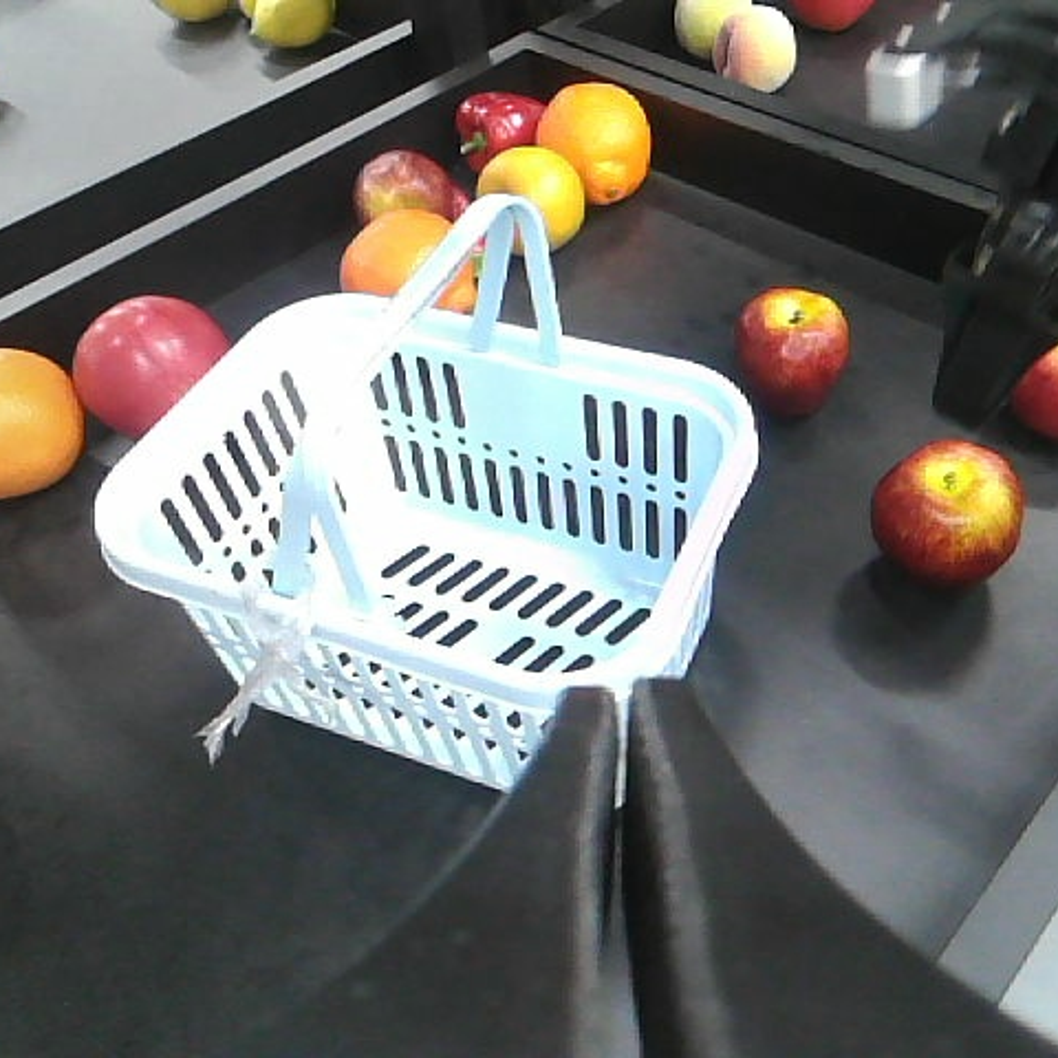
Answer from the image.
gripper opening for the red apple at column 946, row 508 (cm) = 8
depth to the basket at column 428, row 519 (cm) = 66
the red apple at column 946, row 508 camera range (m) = 0.55
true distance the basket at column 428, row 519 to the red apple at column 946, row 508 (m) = 0.30
